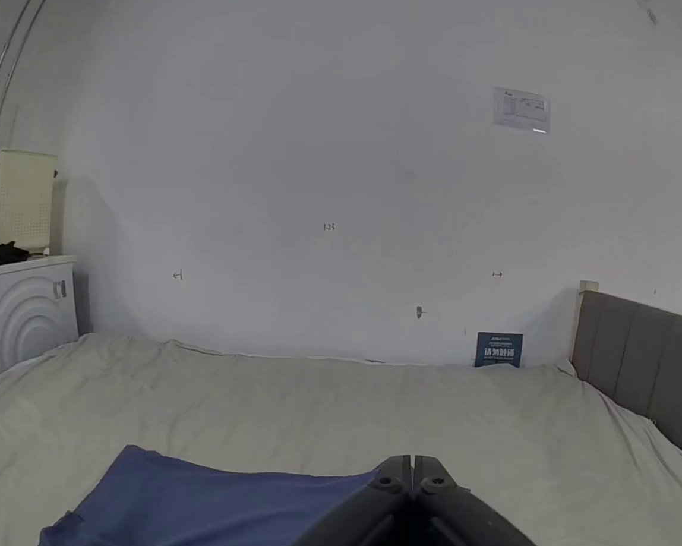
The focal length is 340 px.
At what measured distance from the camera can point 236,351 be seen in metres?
1.31

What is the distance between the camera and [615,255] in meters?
1.01

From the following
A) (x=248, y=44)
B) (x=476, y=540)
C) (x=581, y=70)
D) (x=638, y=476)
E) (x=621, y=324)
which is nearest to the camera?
(x=476, y=540)

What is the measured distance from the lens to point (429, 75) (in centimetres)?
110.9

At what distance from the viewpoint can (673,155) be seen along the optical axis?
916 mm

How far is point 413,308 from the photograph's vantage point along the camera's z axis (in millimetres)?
1175

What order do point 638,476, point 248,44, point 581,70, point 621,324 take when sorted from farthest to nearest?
1. point 248,44
2. point 581,70
3. point 621,324
4. point 638,476

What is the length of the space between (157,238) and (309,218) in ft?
2.29

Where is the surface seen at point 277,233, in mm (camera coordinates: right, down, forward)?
(-236, -146, 1247)

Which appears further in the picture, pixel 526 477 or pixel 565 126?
pixel 565 126

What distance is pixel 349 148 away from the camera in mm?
1181

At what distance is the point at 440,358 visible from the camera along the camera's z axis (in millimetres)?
1165

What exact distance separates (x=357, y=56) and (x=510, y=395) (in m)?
1.30

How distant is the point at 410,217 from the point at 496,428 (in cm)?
76.0

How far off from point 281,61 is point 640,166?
152.4 centimetres

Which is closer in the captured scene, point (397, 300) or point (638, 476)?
point (638, 476)

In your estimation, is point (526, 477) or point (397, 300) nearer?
point (526, 477)

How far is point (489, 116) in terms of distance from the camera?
108.1cm

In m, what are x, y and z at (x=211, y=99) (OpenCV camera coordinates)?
(-0.570, -0.724, 1.269)

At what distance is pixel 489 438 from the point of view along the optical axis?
1.965 feet

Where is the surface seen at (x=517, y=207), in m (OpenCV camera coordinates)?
(0.620, -0.253, 1.084)

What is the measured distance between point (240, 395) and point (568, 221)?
1.24 m

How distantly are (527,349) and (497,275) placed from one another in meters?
0.31
